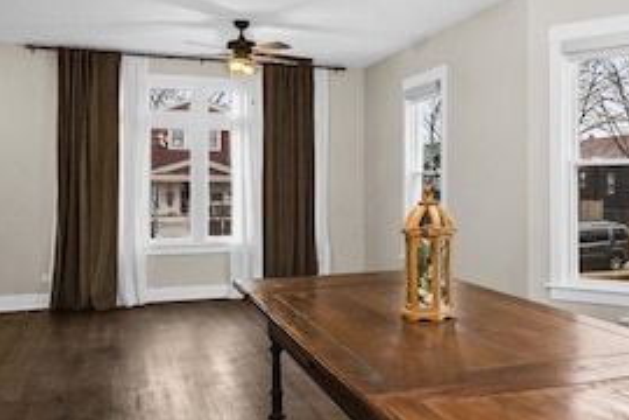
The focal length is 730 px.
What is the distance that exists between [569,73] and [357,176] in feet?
12.7

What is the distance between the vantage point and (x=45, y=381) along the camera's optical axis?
4785mm

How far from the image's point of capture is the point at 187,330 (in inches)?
247

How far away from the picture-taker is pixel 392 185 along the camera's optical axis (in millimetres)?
7317

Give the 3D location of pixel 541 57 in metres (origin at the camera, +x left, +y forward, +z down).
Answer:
(-1.51, 4.67, -1.02)

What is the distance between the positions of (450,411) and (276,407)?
5.84 feet

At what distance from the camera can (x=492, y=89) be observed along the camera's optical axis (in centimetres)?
528

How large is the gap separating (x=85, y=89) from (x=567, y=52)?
4683mm

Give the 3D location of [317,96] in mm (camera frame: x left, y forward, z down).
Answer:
(-74, 7921, -1213)

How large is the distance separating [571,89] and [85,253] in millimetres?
4813

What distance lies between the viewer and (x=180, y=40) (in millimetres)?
6827

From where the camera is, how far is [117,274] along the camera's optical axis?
7489mm

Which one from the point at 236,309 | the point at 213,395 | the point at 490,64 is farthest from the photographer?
the point at 236,309

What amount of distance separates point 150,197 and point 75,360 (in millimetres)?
2655

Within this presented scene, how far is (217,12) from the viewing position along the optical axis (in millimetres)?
5799

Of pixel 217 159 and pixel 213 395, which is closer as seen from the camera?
pixel 213 395

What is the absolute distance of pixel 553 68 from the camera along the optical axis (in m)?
4.61

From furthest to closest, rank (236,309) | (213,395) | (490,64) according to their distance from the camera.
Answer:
1. (236,309)
2. (490,64)
3. (213,395)

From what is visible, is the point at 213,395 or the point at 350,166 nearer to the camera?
the point at 213,395

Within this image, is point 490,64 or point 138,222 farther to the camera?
point 138,222

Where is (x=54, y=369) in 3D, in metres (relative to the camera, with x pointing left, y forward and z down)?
(1.61, 5.07, 1.01)

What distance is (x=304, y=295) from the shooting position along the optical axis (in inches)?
109

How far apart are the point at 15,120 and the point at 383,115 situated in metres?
3.45
